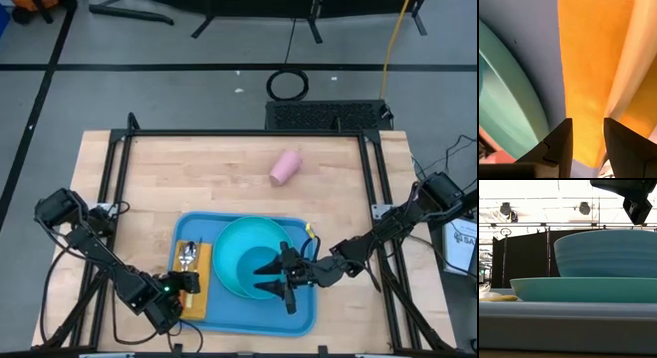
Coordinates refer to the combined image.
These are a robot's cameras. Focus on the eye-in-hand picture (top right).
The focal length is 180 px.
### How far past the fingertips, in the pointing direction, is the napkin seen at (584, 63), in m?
0.019 metres

